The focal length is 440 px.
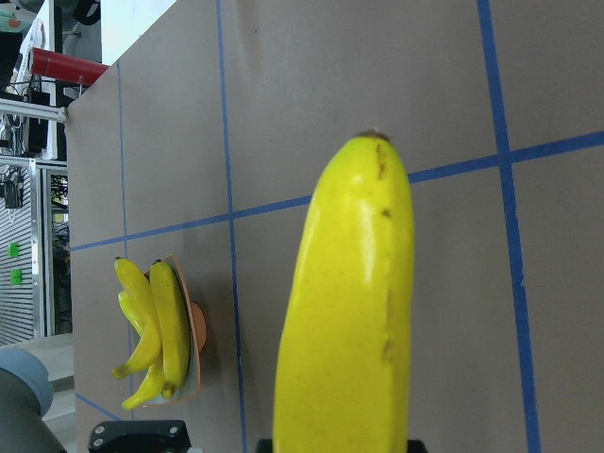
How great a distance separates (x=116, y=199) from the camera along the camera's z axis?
3.209 ft

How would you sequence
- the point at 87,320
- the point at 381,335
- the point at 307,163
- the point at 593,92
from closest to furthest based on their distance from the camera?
the point at 381,335
the point at 593,92
the point at 307,163
the point at 87,320

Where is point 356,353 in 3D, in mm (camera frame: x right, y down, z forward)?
(14, 33, 113)

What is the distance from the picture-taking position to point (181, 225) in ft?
2.495

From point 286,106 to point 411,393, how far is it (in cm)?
36.6

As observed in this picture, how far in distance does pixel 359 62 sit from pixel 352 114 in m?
0.055

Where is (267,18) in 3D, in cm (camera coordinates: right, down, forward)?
(-4.7, -27.9, 58.7)

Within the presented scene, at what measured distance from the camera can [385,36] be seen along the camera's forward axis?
0.447 metres

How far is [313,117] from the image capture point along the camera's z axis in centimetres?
52.2

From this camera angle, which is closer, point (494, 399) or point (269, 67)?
point (494, 399)

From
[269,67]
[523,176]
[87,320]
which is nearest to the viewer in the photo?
[523,176]

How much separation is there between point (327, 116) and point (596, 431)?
383mm

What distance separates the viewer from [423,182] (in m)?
0.415

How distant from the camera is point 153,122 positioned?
2.758 feet

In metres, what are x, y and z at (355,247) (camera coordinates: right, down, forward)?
(0.014, 0.006, 0.118)

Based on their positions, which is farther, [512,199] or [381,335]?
[512,199]

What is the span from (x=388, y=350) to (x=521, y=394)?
30.2 centimetres

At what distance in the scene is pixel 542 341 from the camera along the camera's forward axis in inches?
13.35

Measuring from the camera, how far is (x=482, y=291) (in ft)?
1.226

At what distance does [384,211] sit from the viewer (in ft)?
0.394

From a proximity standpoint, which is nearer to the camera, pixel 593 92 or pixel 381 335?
pixel 381 335

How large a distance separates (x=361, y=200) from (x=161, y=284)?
57.9 cm

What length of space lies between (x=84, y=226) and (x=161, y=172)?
1.520 feet
